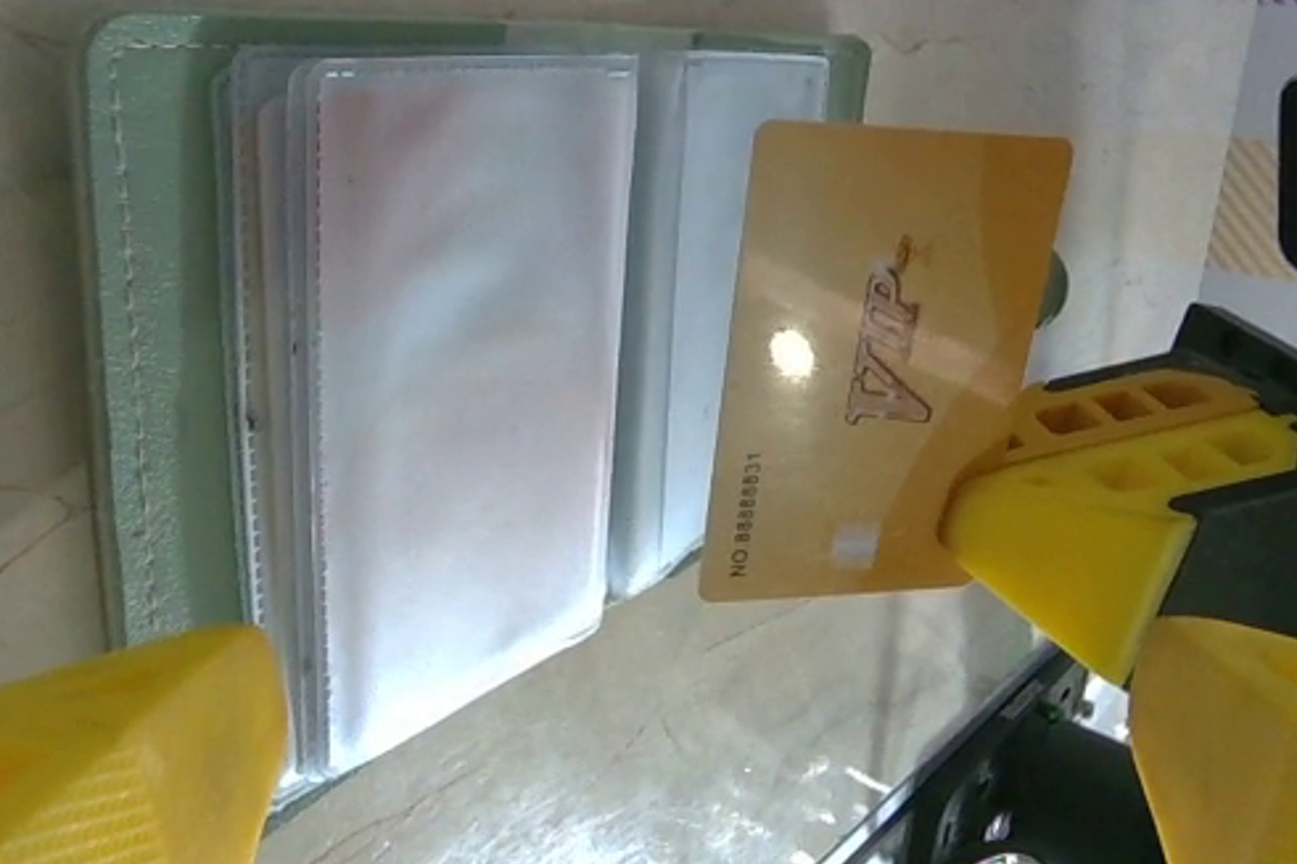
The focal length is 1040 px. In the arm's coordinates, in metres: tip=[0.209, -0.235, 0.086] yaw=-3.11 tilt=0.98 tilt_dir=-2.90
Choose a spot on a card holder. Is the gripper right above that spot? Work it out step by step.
Card holder: pixel (159, 445)
Where the gripper would land: (309, 509)
Offset right in the picture ~ -0.013 m
Offset up in the picture ~ 0.011 m
Picture right, in the arm's axes = (cos(yaw), sin(yaw)) = (cos(-3.11), sin(-3.11)) = (-1.000, -0.032)
Picture up, in the arm's axes = (-sin(yaw), cos(yaw)) = (0.032, -1.000)
Move = offset right * picture right + offset up * picture up = -0.013 * (-1.000, -0.032) + 0.011 * (0.032, -1.000) = (0.013, -0.011) m
New position = tip + move = (0.209, -0.235) + (0.013, -0.011) = (0.222, -0.246) m
Length of the move = sqrt(0.013**2 + (-0.011)**2) = 0.017 m
Lined up (within 0.02 m)? 0.017 < 0.02, so yes
